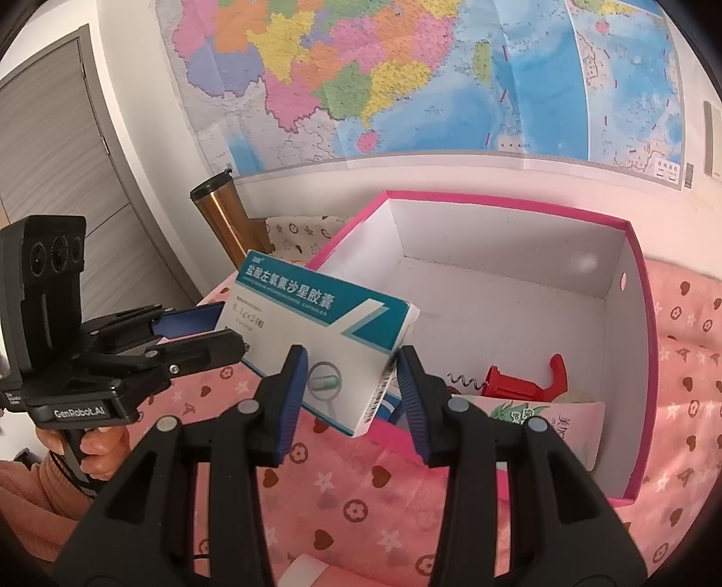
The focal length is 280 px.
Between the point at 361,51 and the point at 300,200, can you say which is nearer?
the point at 361,51

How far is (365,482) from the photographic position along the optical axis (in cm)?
18.9

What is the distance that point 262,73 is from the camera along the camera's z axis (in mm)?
334

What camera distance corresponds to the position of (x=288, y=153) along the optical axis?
42.9 cm

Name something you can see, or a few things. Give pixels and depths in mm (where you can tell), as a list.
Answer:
- pink cloth (361, 493): 182 mm
- pale tube (564, 425): 130 mm
- red corkscrew (519, 384): 185 mm
- peach sleeve (28, 496)
- pink storage box (631, 344)

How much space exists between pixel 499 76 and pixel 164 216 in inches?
55.44

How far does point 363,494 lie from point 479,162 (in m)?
0.347

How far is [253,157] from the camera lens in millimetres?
488

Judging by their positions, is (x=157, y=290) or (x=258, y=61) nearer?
(x=258, y=61)

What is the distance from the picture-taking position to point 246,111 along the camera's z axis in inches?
16.22

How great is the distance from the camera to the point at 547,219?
22.1 centimetres

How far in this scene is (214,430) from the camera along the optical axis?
0.210 ft

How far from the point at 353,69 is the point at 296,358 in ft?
1.099

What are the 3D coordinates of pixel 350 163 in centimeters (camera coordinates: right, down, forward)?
(-0.1, -17.5, 37.5)

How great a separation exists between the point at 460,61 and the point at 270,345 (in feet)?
1.005

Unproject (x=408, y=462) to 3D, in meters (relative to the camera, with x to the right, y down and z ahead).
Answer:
(0.047, 0.147, 0.194)

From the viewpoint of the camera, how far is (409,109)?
271 mm

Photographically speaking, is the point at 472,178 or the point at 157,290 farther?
the point at 157,290
